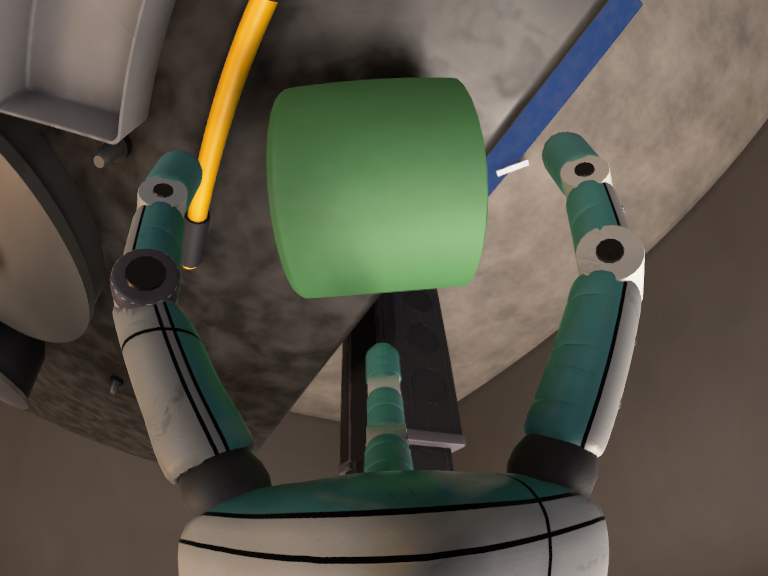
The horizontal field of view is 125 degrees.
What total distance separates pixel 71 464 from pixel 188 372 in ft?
8.497

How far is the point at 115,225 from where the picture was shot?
248 millimetres

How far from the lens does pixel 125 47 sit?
0.474 ft

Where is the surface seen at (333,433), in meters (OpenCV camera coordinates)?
(-0.392, 1.129, 2.566)

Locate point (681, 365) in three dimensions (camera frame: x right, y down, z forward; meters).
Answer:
(1.293, 0.337, 1.127)

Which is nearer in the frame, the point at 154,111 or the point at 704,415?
the point at 154,111

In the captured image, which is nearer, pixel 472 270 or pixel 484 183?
pixel 484 183

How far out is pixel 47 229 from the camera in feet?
0.615

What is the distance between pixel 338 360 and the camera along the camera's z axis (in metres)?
1.978

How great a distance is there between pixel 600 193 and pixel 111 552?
2.564 metres

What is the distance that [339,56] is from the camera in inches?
6.92

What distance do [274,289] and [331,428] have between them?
2537mm

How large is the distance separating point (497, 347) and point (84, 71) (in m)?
2.070

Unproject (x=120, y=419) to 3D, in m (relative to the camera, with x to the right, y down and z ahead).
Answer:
(-0.593, 0.296, 0.602)

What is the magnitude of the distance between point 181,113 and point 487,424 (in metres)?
2.330

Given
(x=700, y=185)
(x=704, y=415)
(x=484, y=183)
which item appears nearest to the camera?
(x=484, y=183)

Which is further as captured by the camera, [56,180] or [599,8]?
[56,180]

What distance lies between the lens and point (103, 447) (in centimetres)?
159.8

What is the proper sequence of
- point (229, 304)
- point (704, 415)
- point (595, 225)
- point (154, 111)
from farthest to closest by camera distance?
point (704, 415)
point (229, 304)
point (154, 111)
point (595, 225)

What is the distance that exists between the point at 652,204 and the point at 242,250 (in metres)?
1.657

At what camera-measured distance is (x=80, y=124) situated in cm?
15.1

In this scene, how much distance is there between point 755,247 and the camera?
0.889 metres

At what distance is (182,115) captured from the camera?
0.191 meters
